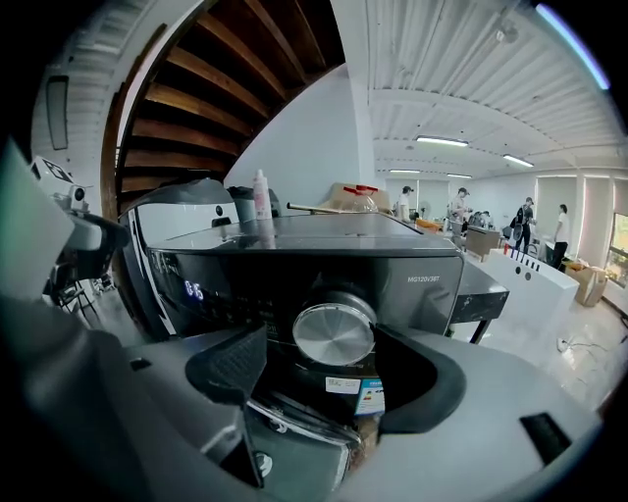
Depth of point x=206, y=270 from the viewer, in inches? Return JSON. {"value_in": 5.7}
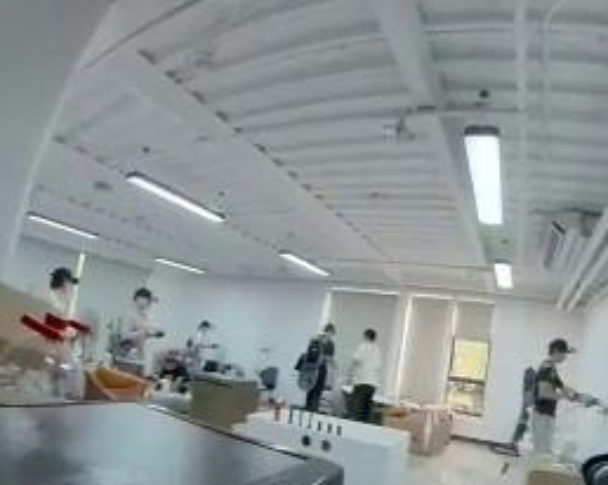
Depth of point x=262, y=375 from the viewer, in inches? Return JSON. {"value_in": 191.6}
